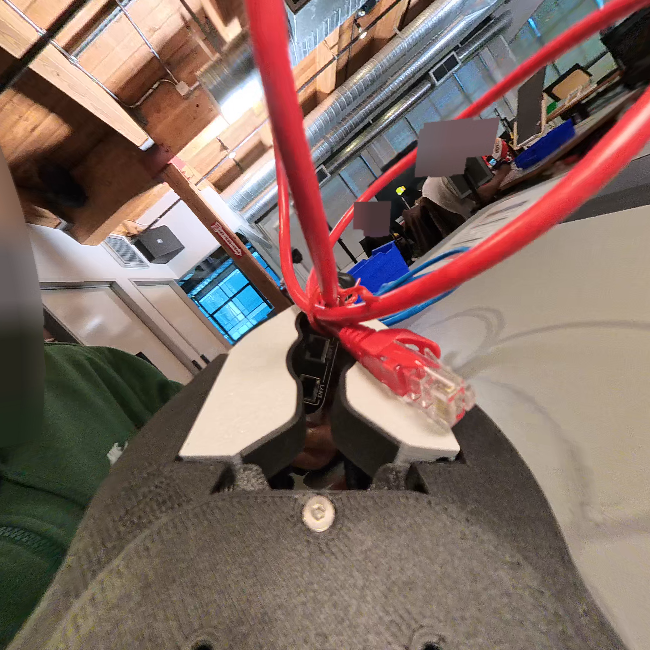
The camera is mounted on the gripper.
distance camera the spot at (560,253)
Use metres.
0.283m.
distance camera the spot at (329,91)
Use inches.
175.5in.
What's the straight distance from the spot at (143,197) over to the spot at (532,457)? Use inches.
150.7in.
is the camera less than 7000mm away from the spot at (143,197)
Yes.
